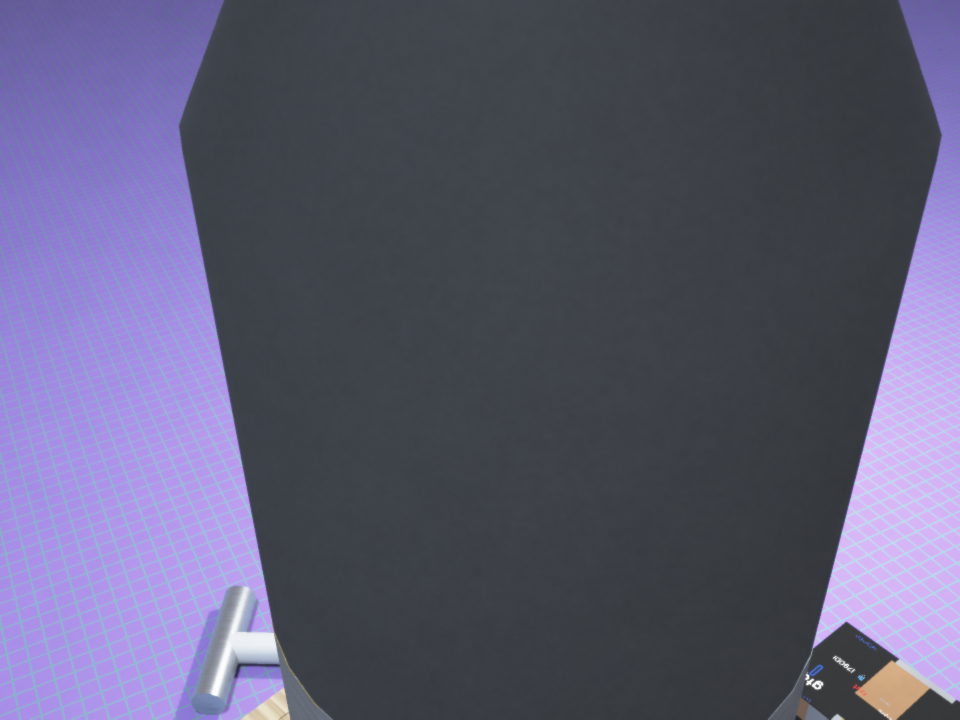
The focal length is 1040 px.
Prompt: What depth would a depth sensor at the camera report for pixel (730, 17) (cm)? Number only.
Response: 8.9

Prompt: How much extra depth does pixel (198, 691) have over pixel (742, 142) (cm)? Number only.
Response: 70.9

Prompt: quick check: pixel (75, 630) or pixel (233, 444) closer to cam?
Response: pixel (75, 630)

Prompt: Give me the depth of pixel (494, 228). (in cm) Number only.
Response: 8.9

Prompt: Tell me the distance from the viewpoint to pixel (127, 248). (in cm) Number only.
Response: 143.4

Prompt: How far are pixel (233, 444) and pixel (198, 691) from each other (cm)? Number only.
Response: 33.1

